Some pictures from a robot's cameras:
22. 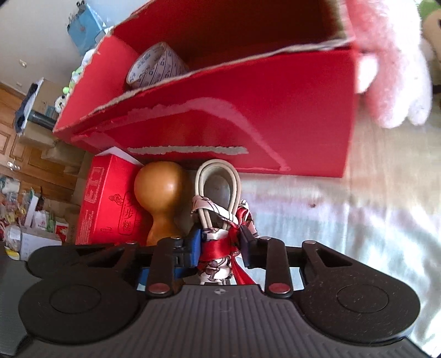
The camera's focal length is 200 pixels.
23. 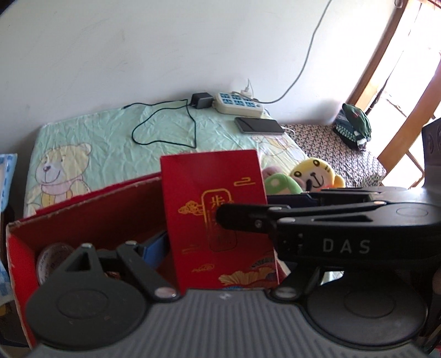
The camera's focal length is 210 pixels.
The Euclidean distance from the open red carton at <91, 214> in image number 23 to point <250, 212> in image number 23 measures 20.6 cm.
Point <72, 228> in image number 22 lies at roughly 158.5 cm from the camera.
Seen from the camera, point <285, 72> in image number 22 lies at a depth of 6.1 cm.
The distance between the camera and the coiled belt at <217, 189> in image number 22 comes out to 17.7 cm.
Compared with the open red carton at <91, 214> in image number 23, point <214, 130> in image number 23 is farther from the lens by 35.8 cm.
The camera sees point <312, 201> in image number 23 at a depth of 16.0 cm.
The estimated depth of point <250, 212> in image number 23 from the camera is 12.4 cm.
